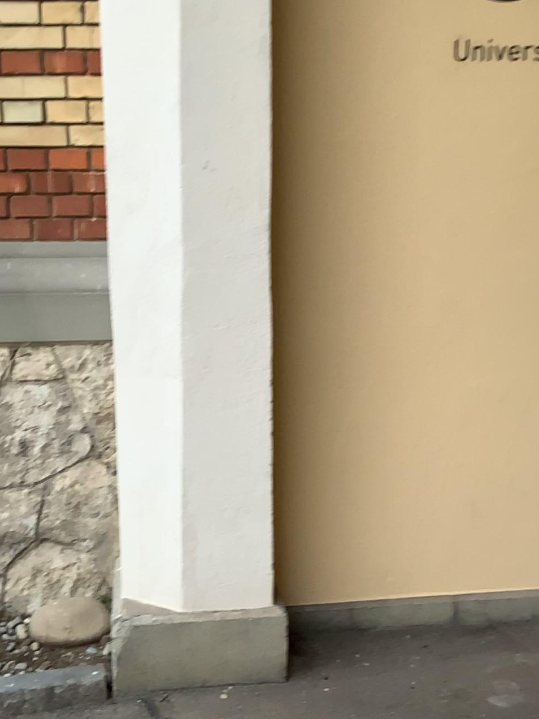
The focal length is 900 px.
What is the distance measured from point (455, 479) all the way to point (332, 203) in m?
0.95

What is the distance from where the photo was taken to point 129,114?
236 cm

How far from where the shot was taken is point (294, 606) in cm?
286

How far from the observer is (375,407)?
279cm

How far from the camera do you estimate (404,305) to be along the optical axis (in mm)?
2741

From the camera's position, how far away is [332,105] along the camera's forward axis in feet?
8.50

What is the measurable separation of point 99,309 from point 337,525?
1005 mm

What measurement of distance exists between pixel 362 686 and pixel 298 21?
1882 mm

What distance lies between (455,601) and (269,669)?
2.30ft

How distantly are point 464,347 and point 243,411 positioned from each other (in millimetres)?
767

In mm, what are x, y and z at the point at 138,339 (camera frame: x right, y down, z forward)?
(-362, -56, 2458)

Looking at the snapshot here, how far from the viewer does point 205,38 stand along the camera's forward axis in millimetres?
2252

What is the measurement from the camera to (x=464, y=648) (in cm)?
278

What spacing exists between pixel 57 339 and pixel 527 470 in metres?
1.54

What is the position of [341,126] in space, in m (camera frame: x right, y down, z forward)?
(0.21, -0.67, 2.61)

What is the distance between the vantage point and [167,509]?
97.9 inches

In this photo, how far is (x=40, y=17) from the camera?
265 cm

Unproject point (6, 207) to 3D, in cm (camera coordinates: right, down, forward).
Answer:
(-82, -47, 276)
